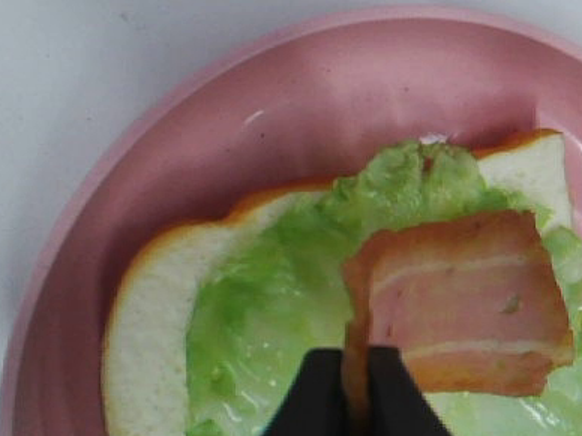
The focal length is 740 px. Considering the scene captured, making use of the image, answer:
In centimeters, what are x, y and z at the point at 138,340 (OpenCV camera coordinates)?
(-3.5, 2.9, 17.7)

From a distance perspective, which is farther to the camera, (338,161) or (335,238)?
(338,161)

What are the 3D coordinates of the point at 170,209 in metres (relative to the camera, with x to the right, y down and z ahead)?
(-0.031, -0.002, 0.193)

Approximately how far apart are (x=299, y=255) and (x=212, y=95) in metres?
0.04

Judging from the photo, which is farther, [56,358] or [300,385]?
[56,358]

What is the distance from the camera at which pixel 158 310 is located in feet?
0.58

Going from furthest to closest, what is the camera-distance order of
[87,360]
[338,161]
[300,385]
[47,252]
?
[338,161], [87,360], [47,252], [300,385]

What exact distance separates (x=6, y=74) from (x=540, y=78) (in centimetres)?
14.1

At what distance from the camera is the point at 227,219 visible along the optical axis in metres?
0.18

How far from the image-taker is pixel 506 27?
0.19 m

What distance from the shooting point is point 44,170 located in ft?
0.64

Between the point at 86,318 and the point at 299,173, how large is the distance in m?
0.07

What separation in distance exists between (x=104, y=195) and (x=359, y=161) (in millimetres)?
73

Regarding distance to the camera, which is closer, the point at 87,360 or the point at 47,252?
the point at 47,252

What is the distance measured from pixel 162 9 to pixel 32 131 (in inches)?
1.81

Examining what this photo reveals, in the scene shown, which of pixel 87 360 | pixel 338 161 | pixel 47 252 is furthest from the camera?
pixel 338 161

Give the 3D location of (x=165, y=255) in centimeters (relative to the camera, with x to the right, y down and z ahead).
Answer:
(-3.0, 0.9, 17.9)

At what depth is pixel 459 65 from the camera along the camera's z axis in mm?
201

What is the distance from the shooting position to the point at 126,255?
0.19m

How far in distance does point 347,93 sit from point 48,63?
3.03 inches

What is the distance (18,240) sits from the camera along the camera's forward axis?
19.5 cm

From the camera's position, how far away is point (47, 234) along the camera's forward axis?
0.20m

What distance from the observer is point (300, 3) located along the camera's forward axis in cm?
20.7
